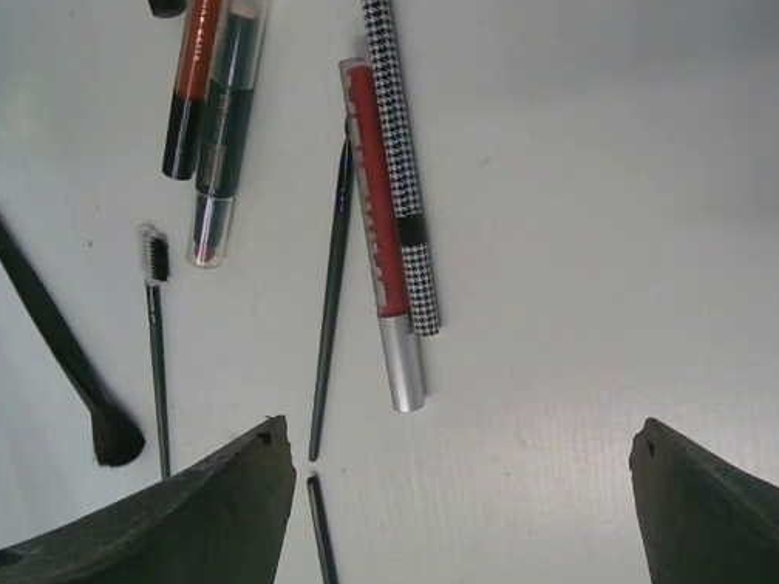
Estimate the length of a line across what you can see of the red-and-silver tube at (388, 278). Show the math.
True span ≈ 13.2 cm
Opposite edges: (352, 59), (411, 411)
Span in the image = √((411 - 352)² + (411 - 59)²) = 357 px
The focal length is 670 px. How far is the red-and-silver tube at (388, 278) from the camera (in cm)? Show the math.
Distance from the camera = focal length × true span / span in the image = 670 × 13.2 / 357 = 24.8 cm
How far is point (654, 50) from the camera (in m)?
0.188
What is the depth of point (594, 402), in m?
0.233
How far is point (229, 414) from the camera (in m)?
0.351
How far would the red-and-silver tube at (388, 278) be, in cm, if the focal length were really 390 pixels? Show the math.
Distance from the camera = focal length × true span / span in the image = 390 × 13.2 / 357 = 14.4 cm
